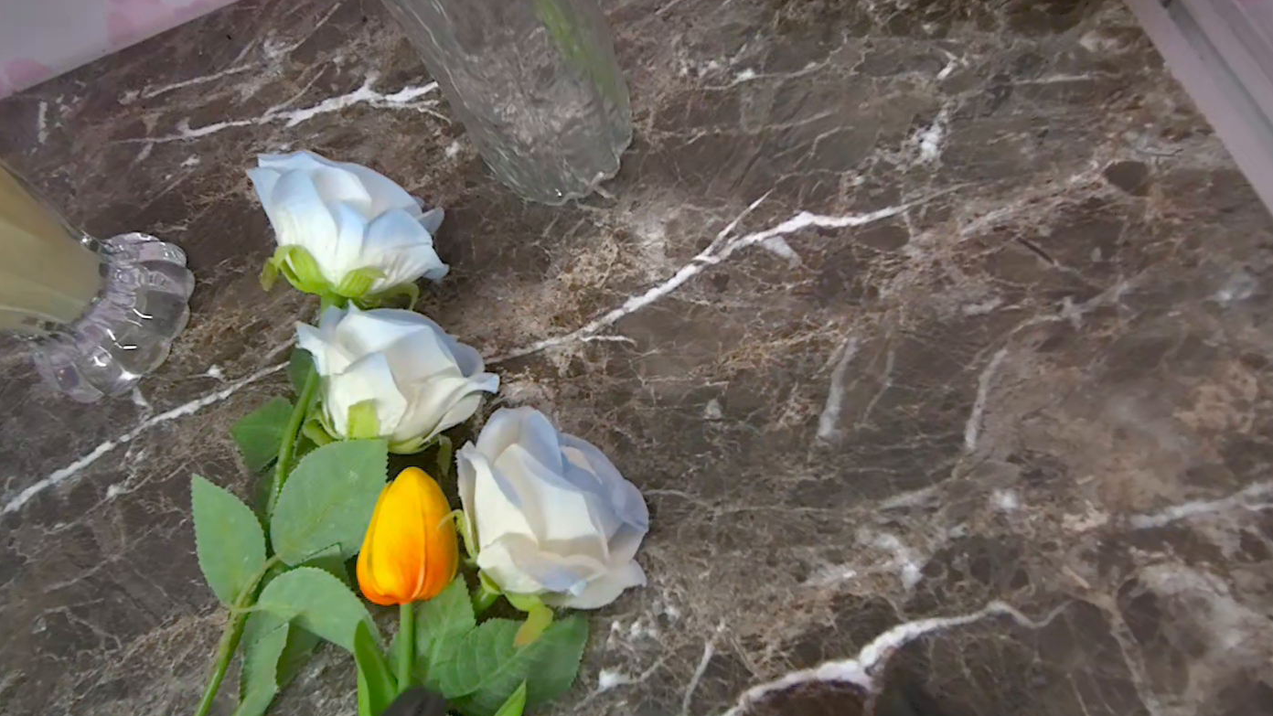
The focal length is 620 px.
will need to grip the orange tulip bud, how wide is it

3.3 centimeters wide.

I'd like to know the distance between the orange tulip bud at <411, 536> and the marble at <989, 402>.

They're about 22.3 centimeters apart.

